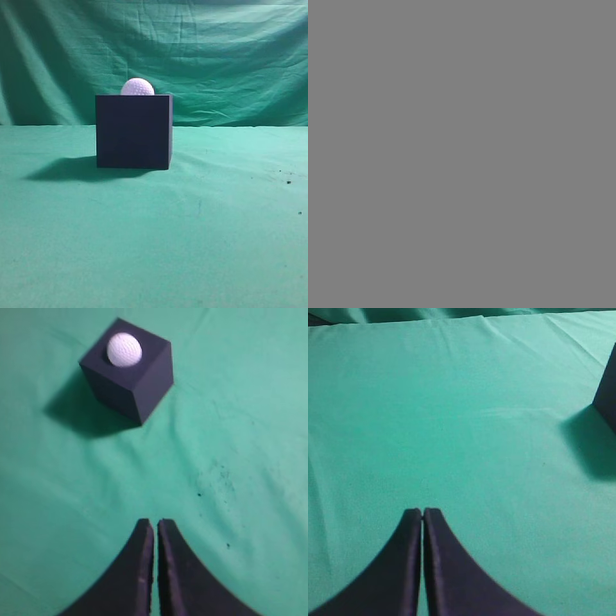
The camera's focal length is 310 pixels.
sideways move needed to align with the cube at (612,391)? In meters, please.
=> right by 0.212
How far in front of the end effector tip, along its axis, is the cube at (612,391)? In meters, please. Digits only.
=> 0.255
